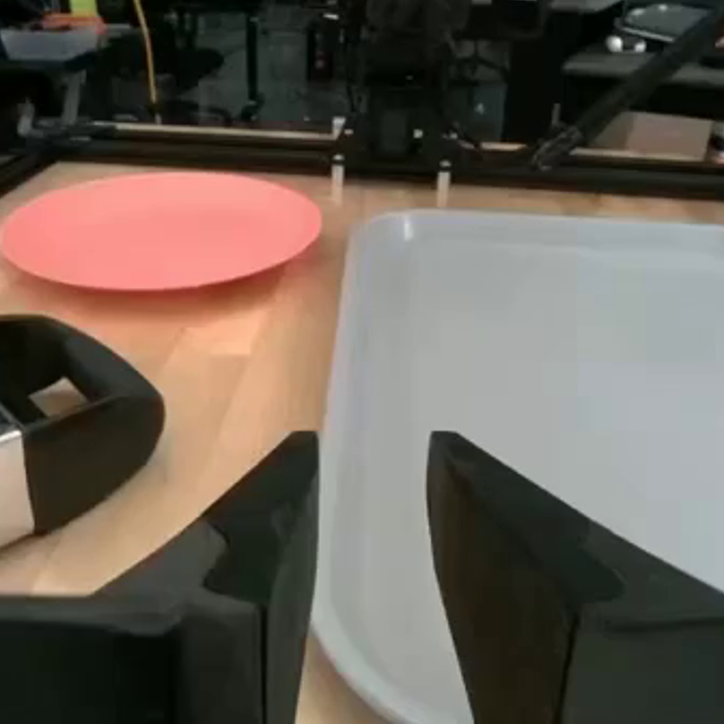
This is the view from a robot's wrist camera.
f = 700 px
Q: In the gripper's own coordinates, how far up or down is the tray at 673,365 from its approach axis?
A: down 10.4 centimeters
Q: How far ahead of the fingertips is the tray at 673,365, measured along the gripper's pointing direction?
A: 30.3 centimeters
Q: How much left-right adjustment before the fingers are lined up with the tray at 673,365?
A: right 21.4 centimeters
